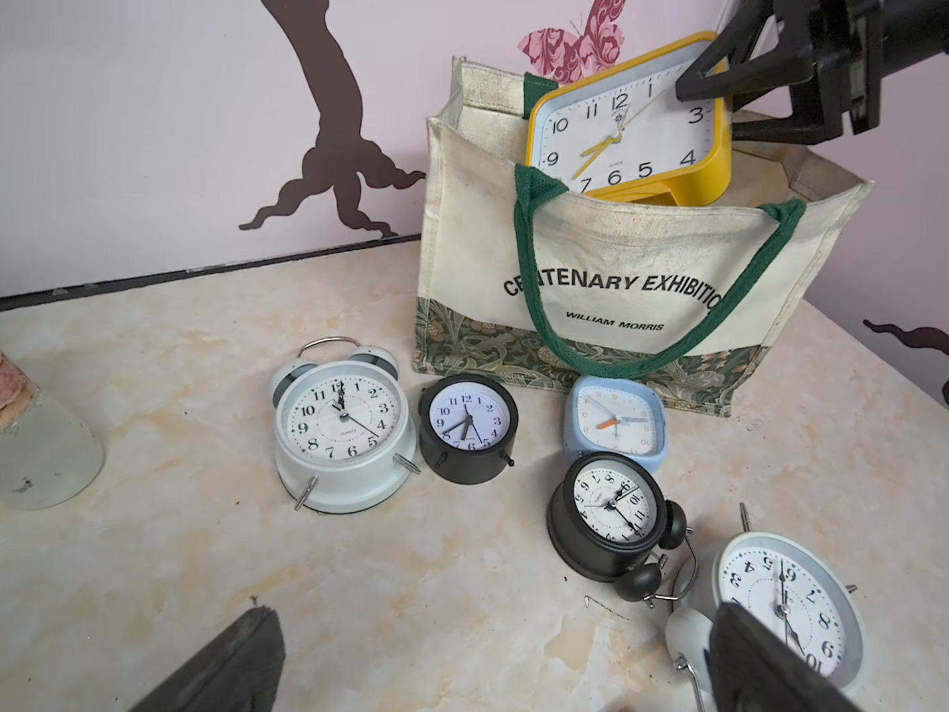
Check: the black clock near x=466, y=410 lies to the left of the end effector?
Yes
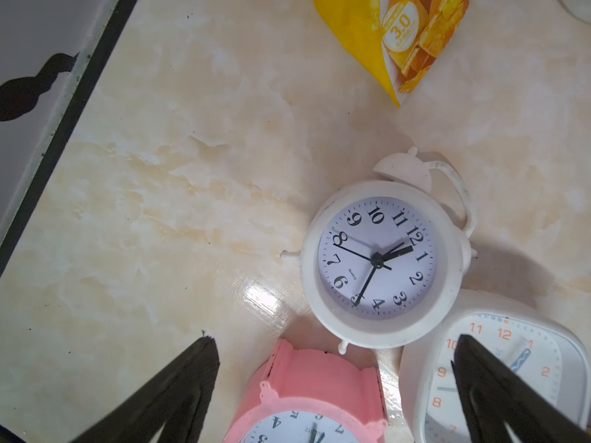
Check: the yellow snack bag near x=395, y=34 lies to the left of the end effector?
No
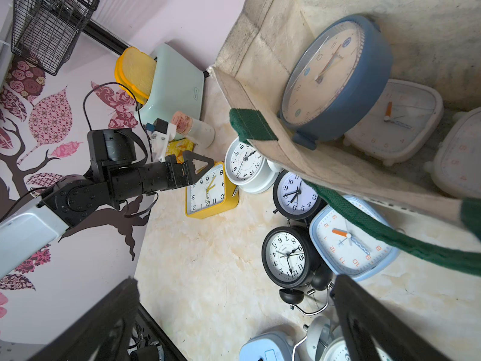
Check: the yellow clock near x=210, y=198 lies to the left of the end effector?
Yes
